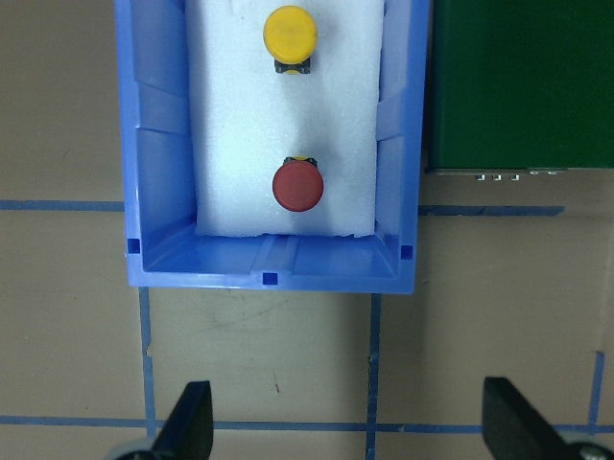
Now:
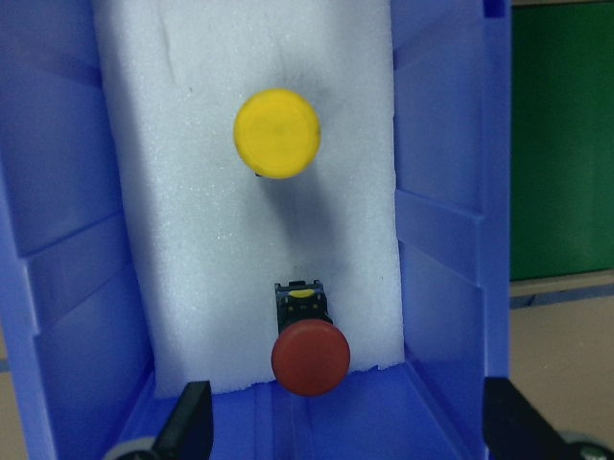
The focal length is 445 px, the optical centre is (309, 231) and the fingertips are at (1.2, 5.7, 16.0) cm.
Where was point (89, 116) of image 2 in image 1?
[175, 27]
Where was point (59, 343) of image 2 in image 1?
[147, 145]
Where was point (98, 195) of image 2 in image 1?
[175, 79]
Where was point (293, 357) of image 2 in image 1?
[285, 182]
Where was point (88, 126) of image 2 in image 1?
[174, 33]
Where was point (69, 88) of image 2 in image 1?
[165, 7]
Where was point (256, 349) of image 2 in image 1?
[268, 208]
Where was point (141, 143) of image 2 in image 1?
[205, 51]
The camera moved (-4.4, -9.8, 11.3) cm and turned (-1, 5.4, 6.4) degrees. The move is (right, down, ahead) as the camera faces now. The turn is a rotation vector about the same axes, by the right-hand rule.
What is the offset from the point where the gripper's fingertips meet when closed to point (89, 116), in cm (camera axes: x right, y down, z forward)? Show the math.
In image 1: (175, 27)
Lens distortion: small
With the camera's turn undone = (175, 27) rotated by (1, -5.4, -6.4) degrees = (103, 29)
Parallax in y = 29 − 116 = -87 px
Pixels from centre = 29 − 231 = -202 px
Depth = (focal length × move down − pixels from centre × move ahead) / parallax = (445 × (-9.8) − (-202) × 11.3) / (-87) = (-4361 − (-2282.6)) / (-87) = -2078.4 / (-87) = 23.9 cm
Right of the camera = (x − centre x) × depth / focal length = (89 − 309) × 23.9 / 445 = -11.8 cm
Down from the camera = (y − centre y) × depth / focal length = (116 − 231) × 23.9 / 445 = -6.2 cm
From the fingertips = (right, down, depth) − fingertips = (-11.8, -6.2, 23.9) − (1.2, 5.7, 16.0) = (-13.0, -11.9, 7.9) cm
Between the fingers? no
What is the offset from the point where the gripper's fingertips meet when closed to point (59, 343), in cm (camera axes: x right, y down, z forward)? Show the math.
In image 1: (147, 145)
Lens distortion: small
With the camera's turn undone = (147, 145) rotated by (1, -5.4, -6.4) degrees = (88, 155)
Parallax in y = 155 − 343 = -188 px
Pixels from centre = 155 − 231 = -76 px
Depth = (focal length × move down − pixels from centre × move ahead) / parallax = (445 × (-9.8) − (-76) × 11.3) / (-188) = (-4361 − (-858.8)) / (-188) = -3502.2 / (-188) = 18.6 cm
Right of the camera = (x − centre x) × depth / focal length = (59 − 309) × 18.6 / 445 = -10.4 cm
Down from the camera = (y − centre y) × depth / focal length = (343 − 231) × 18.6 / 445 = 4.7 cm
From the fingertips = (right, down, depth) − fingertips = (-10.4, 4.7, 18.6) − (1.2, 5.7, 16.0) = (-11.6, -1.0, 2.6) cm
Between the fingers? no
